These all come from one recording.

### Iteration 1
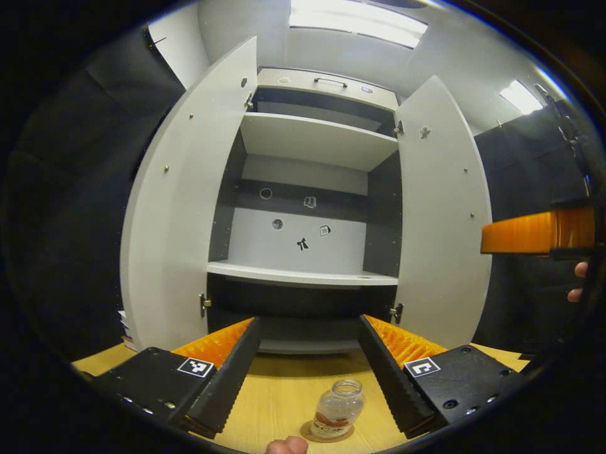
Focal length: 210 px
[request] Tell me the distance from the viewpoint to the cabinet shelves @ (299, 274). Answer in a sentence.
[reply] The distance from the camera to the cabinet shelves @ (299, 274) is 432 millimeters.
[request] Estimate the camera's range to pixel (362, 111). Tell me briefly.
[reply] By my estimate, pixel (362, 111) is 545 millimeters from the camera.

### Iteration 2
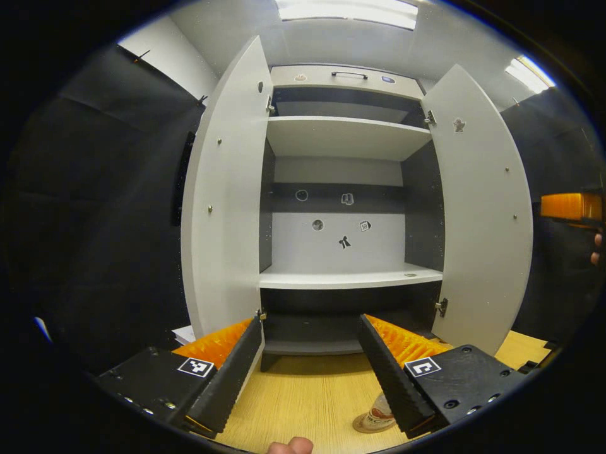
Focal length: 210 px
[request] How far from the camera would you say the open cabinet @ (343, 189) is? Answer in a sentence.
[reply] From the viewpoint of this photo, the open cabinet @ (343, 189) is 674 millimeters away.
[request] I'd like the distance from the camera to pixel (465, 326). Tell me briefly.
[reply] From the lens, pixel (465, 326) is about 274 millimeters away.
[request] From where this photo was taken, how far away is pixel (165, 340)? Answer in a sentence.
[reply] The distance between the camera and pixel (165, 340) comes out to 668 millimeters.
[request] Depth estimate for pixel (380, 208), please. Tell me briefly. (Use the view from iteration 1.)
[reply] Pixel (380, 208) has a depth from the camera of 613 millimeters.

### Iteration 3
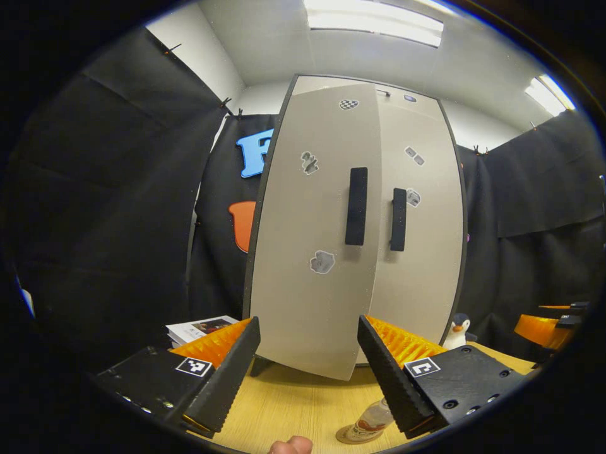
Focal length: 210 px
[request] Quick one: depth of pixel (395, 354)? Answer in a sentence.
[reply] Relative to the camera, pixel (395, 354) sits at a depth of 84 millimeters.
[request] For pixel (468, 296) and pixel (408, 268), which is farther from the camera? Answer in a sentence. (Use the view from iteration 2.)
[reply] Ranking pixel (468, 296) and pixel (408, 268) by depth, the farther comes out as pixel (408, 268).
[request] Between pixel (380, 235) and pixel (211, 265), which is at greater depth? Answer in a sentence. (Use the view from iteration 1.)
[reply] Between pixel (211, 265) and pixel (380, 235), the one that lies farther from the camera is pixel (380, 235).
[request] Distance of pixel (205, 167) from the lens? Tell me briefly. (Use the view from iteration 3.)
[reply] Pixel (205, 167) lies at roughly 1049 millimeters from the camera.
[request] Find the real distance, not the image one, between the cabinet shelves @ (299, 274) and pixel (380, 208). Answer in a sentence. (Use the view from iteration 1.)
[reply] The distance from the cabinet shelves @ (299, 274) to pixel (380, 208) is 367 millimeters.
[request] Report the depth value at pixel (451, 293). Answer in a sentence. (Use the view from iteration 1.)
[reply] Relative to the camera, pixel (451, 293) sits at a depth of 264 millimeters.
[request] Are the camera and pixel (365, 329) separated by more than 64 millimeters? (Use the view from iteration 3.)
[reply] yes
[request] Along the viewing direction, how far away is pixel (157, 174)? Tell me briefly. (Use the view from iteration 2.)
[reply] The camera is separated from pixel (157, 174) by 735 millimeters.
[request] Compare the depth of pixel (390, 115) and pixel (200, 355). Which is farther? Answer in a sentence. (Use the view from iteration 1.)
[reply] Of the pair pixel (390, 115) and pixel (200, 355), the one farther out is pixel (390, 115).
